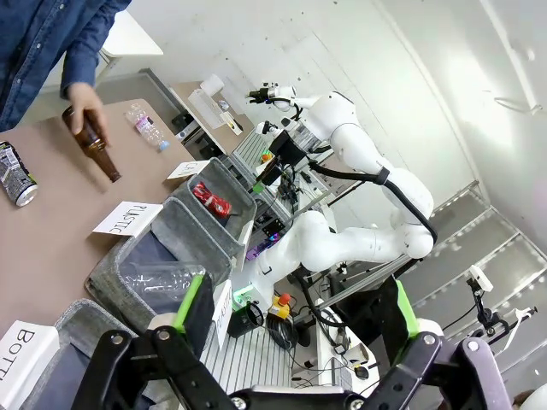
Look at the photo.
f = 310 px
1. Next: depth of the spot at pixel [261, 155] minus depth of the spot at pixel [25, 314]. I need it in metres. Round it. Reply in plain English.
The depth gap between the spot at pixel [25, 314] and the farther spot at pixel [261, 155] is 2.2 metres.
2. What is the distance between the spot at pixel [378, 74] and the dark can at [15, 162], measured point to point (metres)? Round it. Reply in plain English.
The estimated distance from the dark can at [15, 162] to the spot at pixel [378, 74] is 3.6 metres.
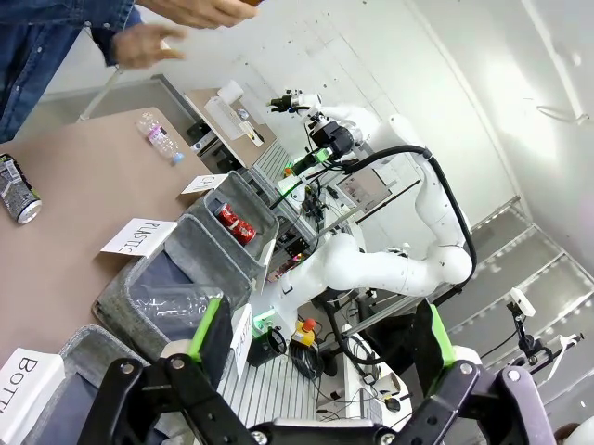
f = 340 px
3. What is the distance between the dark can at [16, 190] and the spot at pixel [208, 258], measured point to point (metres)? Round it. Reply in plain English.
The estimated distance from the spot at pixel [208, 258] to the dark can at [16, 190] is 0.4 metres.
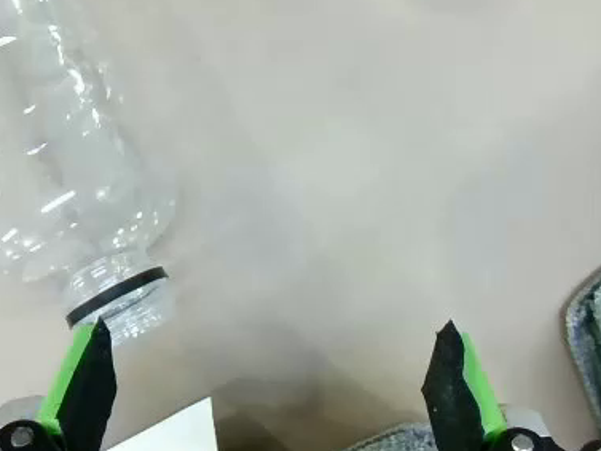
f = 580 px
4. What is the distance between the spot at pixel [75, 391] and the spot at pixel [539, 96], measured point to point (metres)? Round it. Reply in plain English.
The estimated distance from the spot at pixel [539, 96] to the spot at pixel [75, 391] is 0.2 metres.
